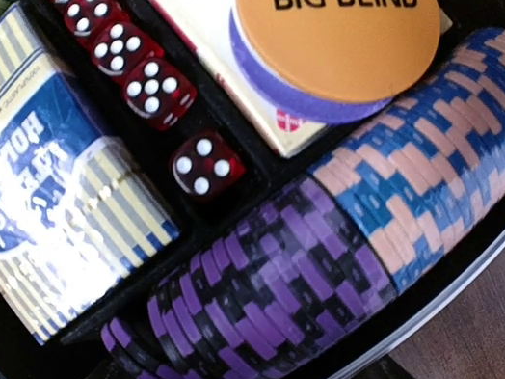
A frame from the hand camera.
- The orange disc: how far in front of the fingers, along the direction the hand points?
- 0.7 cm
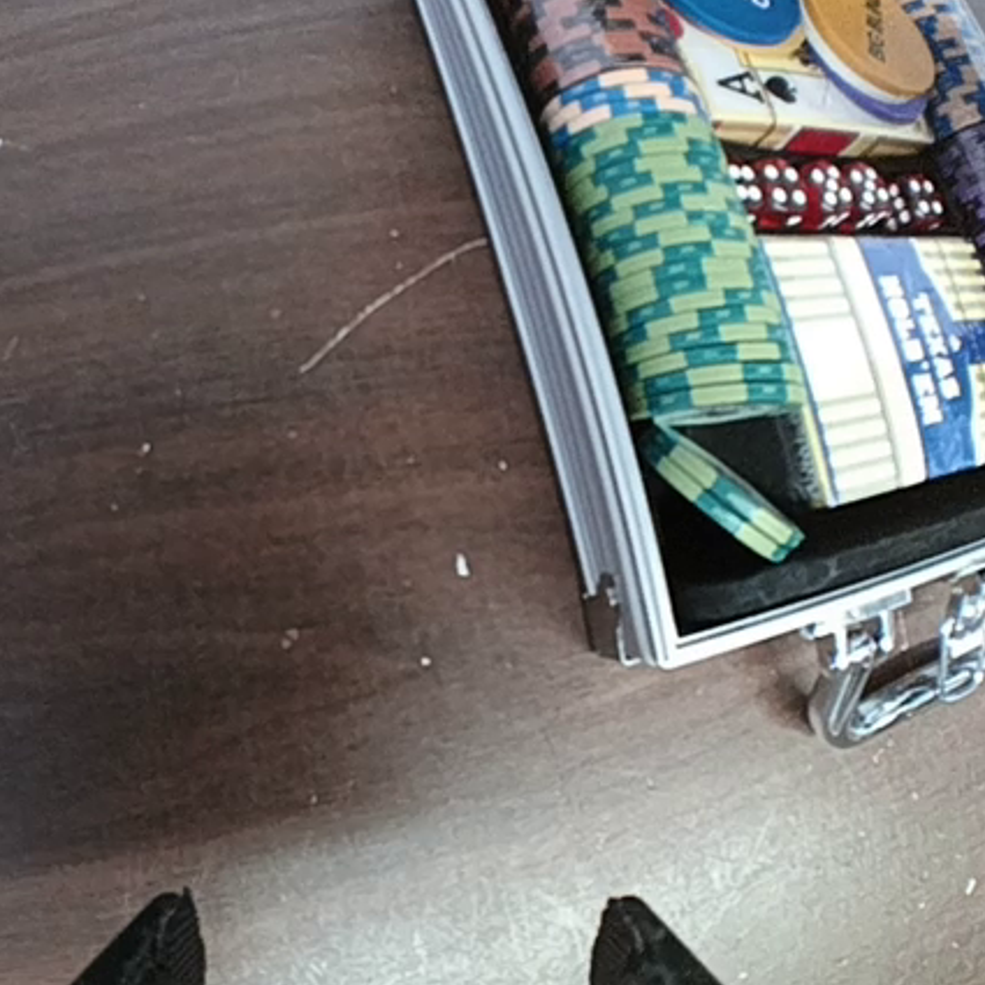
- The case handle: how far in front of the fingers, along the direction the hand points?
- 6.6 cm
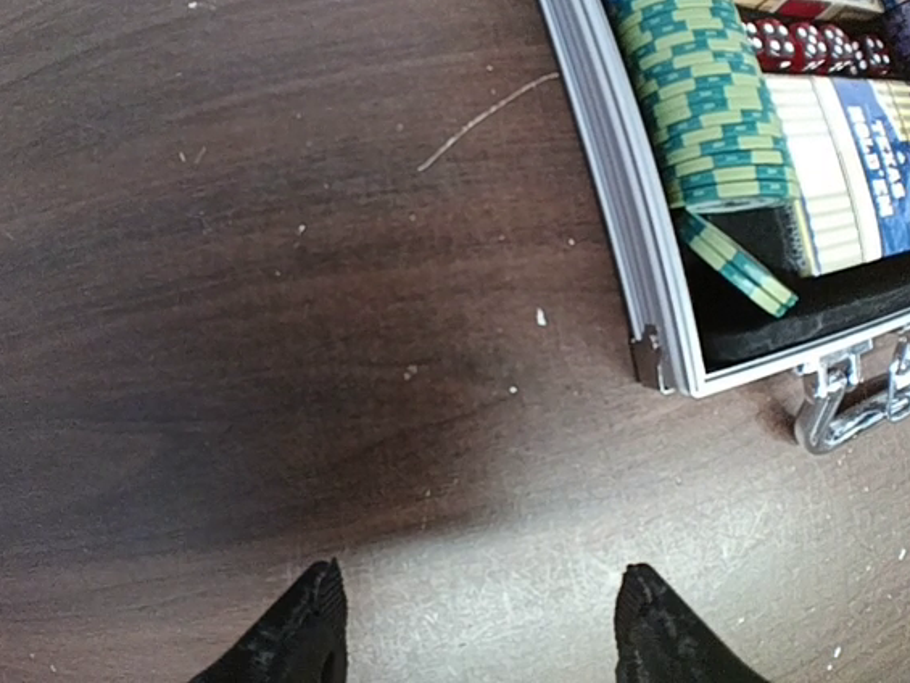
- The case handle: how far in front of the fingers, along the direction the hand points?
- 5.5 cm
